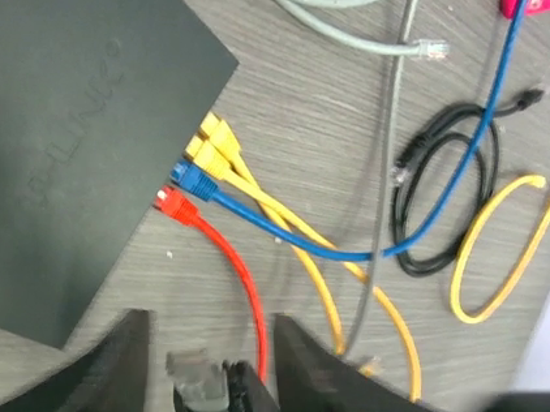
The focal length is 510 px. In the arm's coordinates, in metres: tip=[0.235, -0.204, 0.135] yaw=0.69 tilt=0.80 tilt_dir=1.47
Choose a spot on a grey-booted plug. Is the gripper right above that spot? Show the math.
Grey-booted plug: pixel (200, 378)
Going straight down, the gripper lands at: (80, 243)
Offset right in the picture ≈ -0.003 m
Offset up in the picture ≈ -0.017 m
Picture right, in the arm's axes = (cos(yaw), sin(yaw)) = (cos(0.69), sin(0.69)) = (0.771, 0.637)
Picture up, in the arm's axes = (-sin(yaw), cos(yaw)) = (-0.637, 0.771)
Move = offset right · picture right + offset up · picture up = -0.003 · (0.771, 0.637) + (-0.017) · (-0.637, 0.771) = (0.009, -0.015) m
New position = tip + move = (0.235, -0.204) + (0.009, -0.015) = (0.244, -0.219) m
Length of the move = √(0.009² + (-0.015)²) = 0.017 m
Lined up (within 0.02 m)? 0.017 < 0.02, so yes
